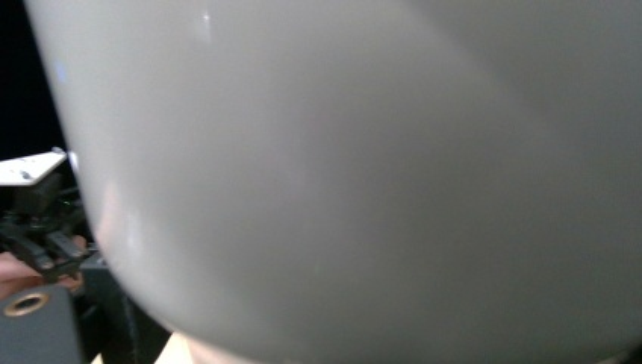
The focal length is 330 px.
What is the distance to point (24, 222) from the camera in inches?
12.19

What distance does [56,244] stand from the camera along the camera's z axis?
11.92 inches

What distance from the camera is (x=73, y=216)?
340 mm

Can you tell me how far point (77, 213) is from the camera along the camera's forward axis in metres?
0.347

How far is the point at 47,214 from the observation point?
326 mm

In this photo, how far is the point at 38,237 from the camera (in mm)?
306

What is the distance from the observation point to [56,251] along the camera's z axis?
0.991 feet
